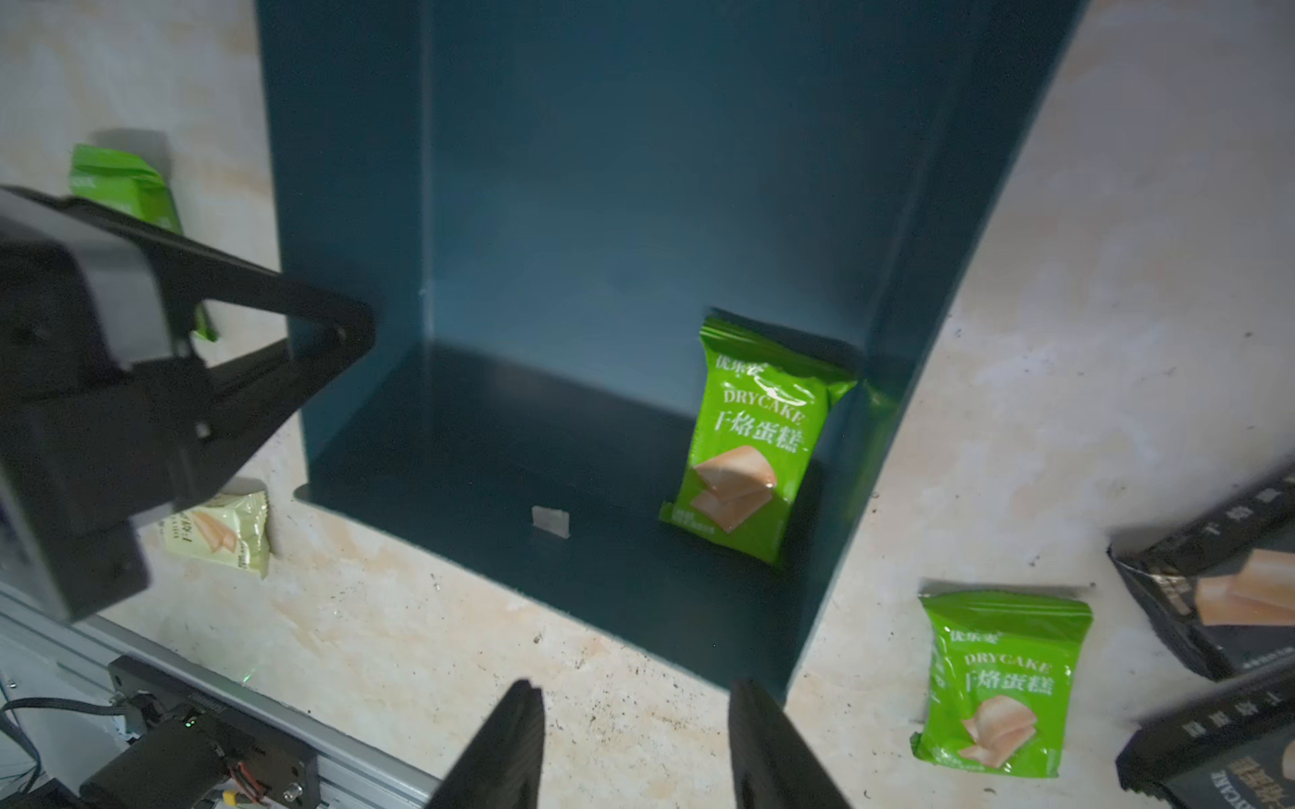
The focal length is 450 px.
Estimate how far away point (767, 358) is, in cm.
15.6
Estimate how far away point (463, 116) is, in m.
0.17
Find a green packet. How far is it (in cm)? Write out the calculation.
Location: (1009, 638)
Edges: (989, 773), (1008, 592)
Apparent size = √((1008 - 989)² + (773 - 592)²) = 182 px
Actual size ≈ 7.2 cm
Distance from the camera = focal length · actual size / apparent size = 450 · 7.2 / 182 = 17.8 cm
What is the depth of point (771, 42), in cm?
13.8
